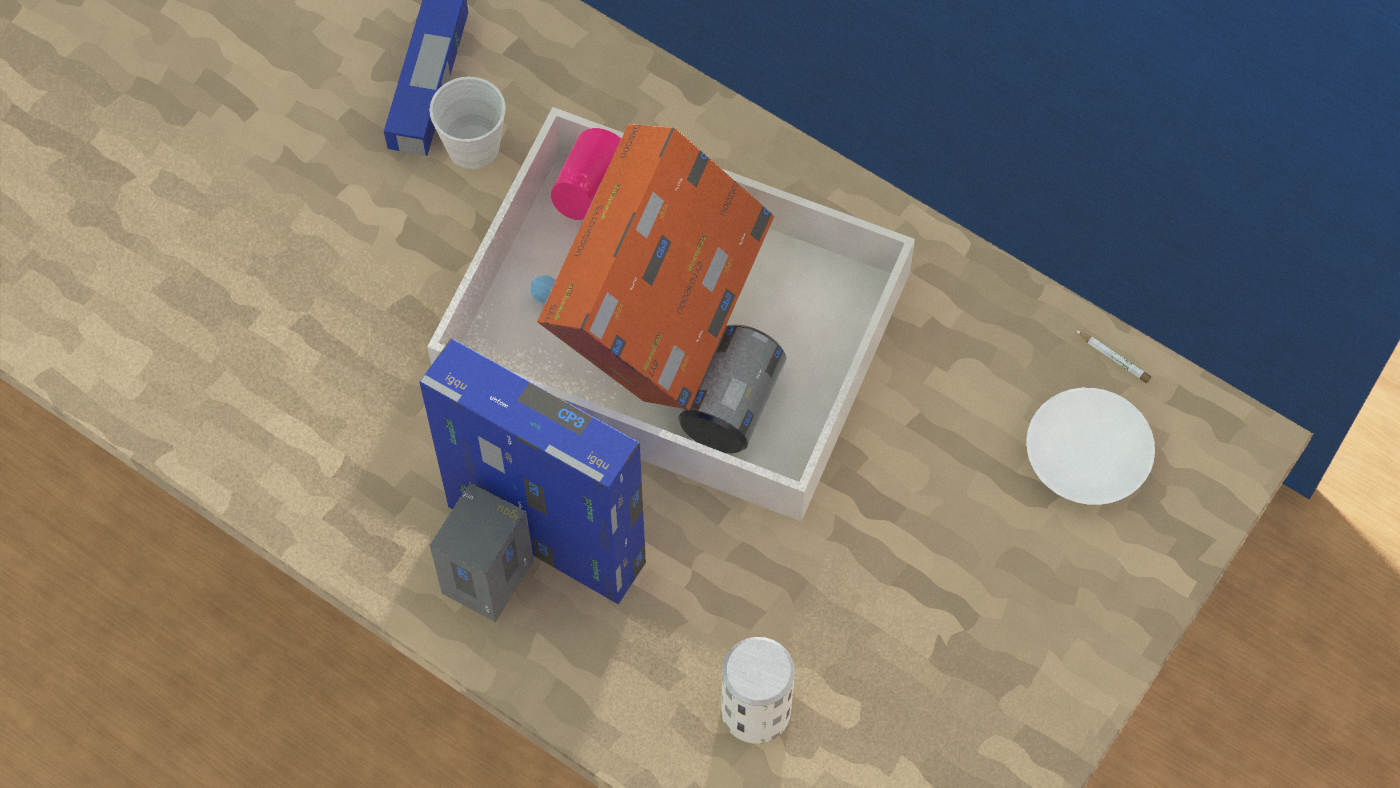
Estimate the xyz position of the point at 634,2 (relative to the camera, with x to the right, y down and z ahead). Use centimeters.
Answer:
(-8.9, -53.4, 344.0)

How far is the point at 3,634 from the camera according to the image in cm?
330.8

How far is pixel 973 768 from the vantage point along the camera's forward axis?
2.382 m

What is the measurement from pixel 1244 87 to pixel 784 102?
0.814 meters

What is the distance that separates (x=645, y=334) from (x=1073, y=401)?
44.6 cm

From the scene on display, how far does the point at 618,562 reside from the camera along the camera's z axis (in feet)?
7.754

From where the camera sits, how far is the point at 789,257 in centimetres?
261.2

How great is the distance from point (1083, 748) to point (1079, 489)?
264 millimetres

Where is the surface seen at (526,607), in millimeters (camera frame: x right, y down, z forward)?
(-168, 207, 2451)

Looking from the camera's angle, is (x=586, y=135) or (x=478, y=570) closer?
(x=478, y=570)

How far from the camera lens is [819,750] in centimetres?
238.9

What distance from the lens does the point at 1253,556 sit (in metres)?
3.356

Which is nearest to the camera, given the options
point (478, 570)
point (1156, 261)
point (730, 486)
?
point (478, 570)

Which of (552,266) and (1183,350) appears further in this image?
(1183,350)

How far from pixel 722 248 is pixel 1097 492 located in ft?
1.450

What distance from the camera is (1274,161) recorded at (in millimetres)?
2826

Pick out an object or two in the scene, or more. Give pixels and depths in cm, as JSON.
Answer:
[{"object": "can", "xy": [757, 689], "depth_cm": 228.7}]

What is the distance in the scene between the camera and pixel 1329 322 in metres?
3.017
